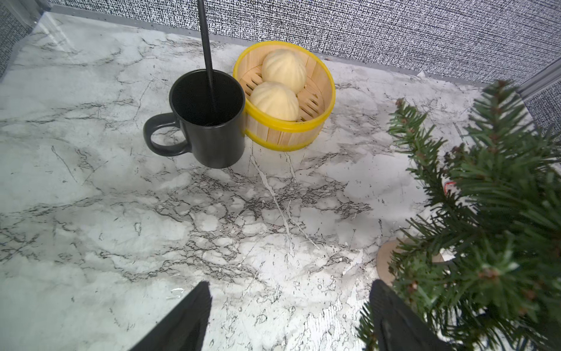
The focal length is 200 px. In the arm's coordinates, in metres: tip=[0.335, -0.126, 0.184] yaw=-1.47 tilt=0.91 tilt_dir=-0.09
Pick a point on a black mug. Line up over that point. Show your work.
Black mug: at (212, 137)
Spot straight below the gripper: (255, 278)
Error right in the image ~ -0.063 m
Error up in the image ~ 0.137 m
Image right, in the arm's axes = (cos(yaw), sin(yaw)) = (cos(-1.47), sin(-1.47)) = (0.101, -0.995)
Image up, in the arm's axes = (-sin(yaw), cos(yaw)) = (0.995, 0.101)
Move = error right * image right + error up * image up = -0.063 * (0.101, -0.995) + 0.137 * (0.995, 0.101) = (0.130, 0.077) m
Goal = tip + move = (0.335, -0.126) + (0.130, 0.077) = (0.465, -0.049) m
Distance to move = sqrt(0.130**2 + 0.077**2) = 0.151 m
Already lined up (within 0.02 m)? 0.151 >= 0.02, so no
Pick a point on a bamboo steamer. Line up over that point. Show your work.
Bamboo steamer: at (288, 125)
Spot straight below the gripper: (255, 278)
Error right in the image ~ 0.029 m
Error up in the image ~ 0.179 m
Image right, in the arm's axes = (cos(yaw), sin(yaw)) = (cos(-1.47), sin(-1.47)) = (0.101, -0.995)
Image up, in the arm's axes = (-sin(yaw), cos(yaw)) = (0.995, 0.101)
Move = error right * image right + error up * image up = 0.029 * (0.101, -0.995) + 0.179 * (0.995, 0.101) = (0.181, -0.011) m
Goal = tip + move = (0.335, -0.126) + (0.181, -0.011) = (0.516, -0.137) m
Distance to move = sqrt(0.181**2 + (-0.011)**2) = 0.181 m
Already lined up (within 0.02 m)? 0.181 >= 0.02, so no
